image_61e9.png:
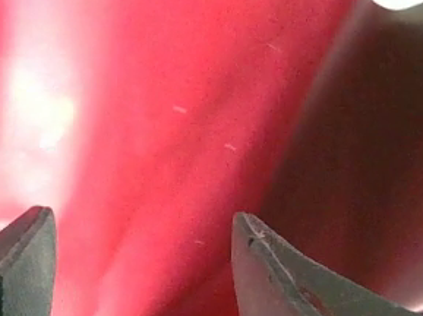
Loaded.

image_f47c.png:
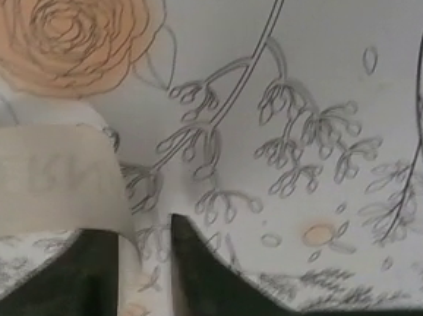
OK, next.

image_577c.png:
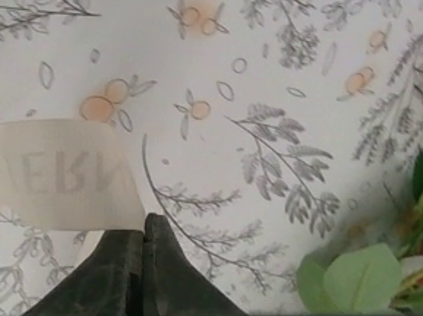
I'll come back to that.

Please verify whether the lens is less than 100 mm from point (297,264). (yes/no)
No
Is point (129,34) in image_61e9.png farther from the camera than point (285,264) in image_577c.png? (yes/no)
No
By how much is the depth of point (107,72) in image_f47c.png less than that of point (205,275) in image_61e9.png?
199 mm
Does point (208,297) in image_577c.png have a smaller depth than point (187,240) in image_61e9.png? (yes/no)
Yes
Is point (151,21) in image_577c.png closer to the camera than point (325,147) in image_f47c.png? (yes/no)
No
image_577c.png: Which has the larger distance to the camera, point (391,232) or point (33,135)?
Point (391,232)
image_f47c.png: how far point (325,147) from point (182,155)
36 mm
